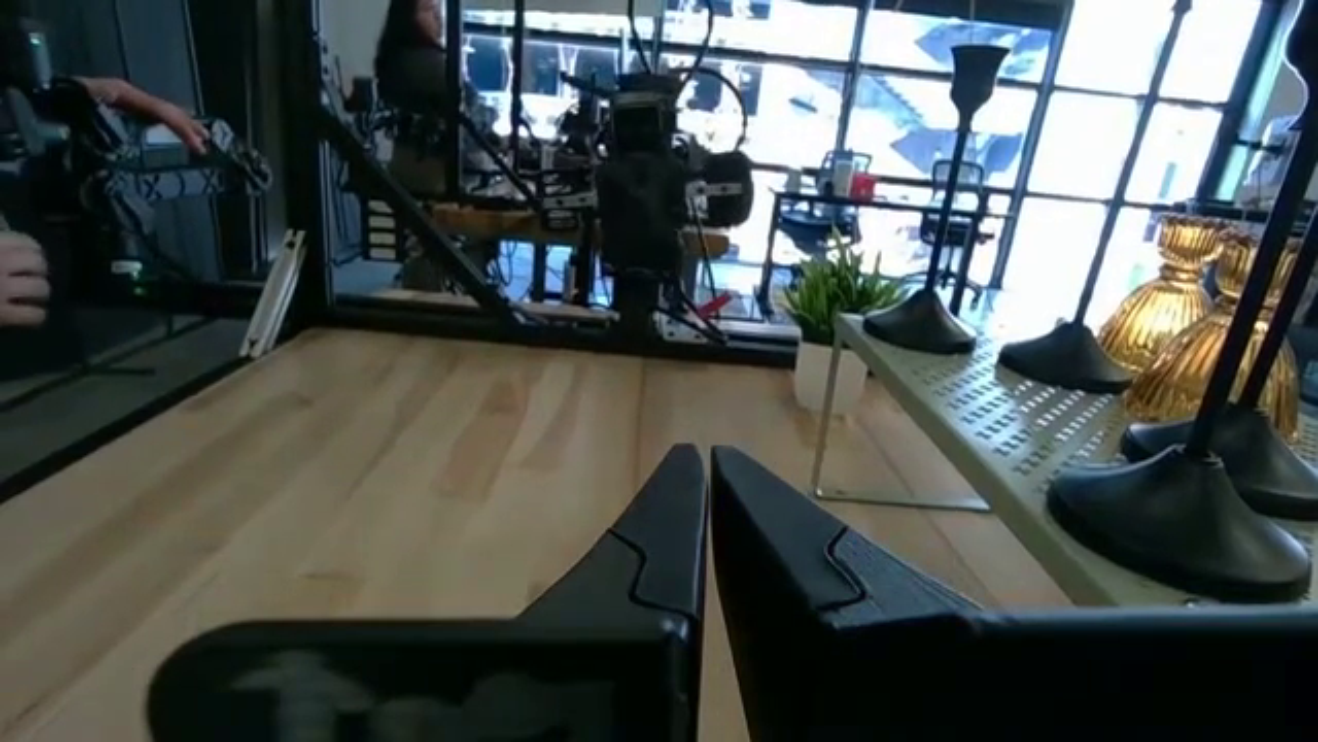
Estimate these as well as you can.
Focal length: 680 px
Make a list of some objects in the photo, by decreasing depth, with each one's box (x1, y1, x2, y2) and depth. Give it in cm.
- green potted plant: [785, 247, 906, 414]; 61.1 cm
- amber glass vase: [1098, 214, 1227, 373]; 39.3 cm
- black candlestick holder: [999, 10, 1184, 394]; 36.5 cm
- amber glass vase: [1124, 231, 1299, 443]; 31.7 cm
- black candlestick holder: [1122, 216, 1318, 521]; 24.5 cm
- black candlestick holder: [1046, 0, 1318, 602]; 19.7 cm

